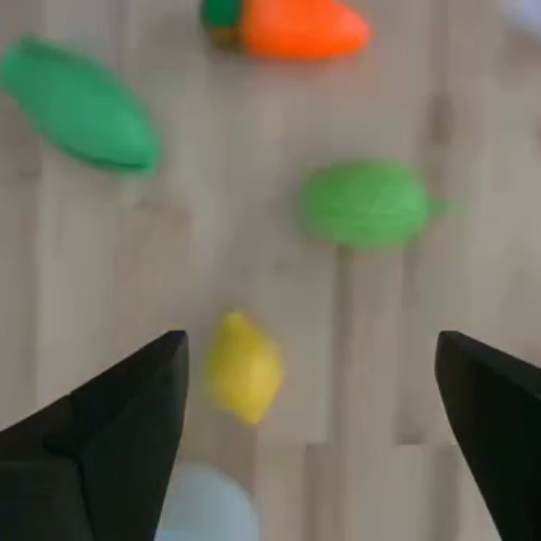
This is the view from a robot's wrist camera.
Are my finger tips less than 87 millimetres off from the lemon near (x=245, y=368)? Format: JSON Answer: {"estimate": false}
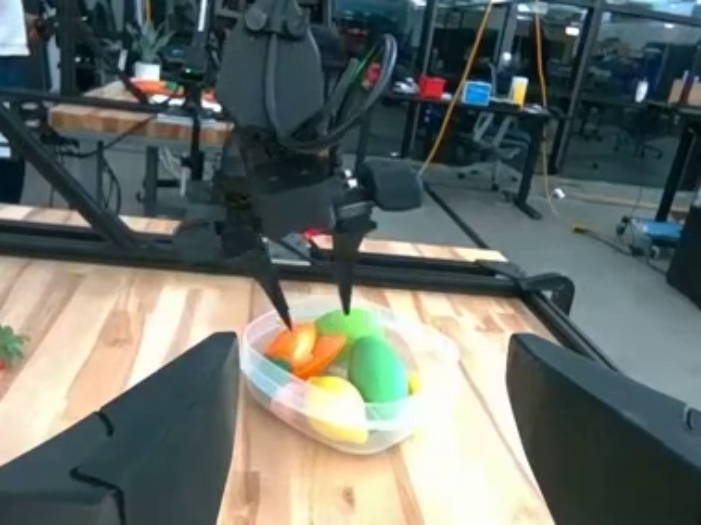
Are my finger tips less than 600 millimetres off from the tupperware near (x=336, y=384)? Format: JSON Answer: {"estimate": true}
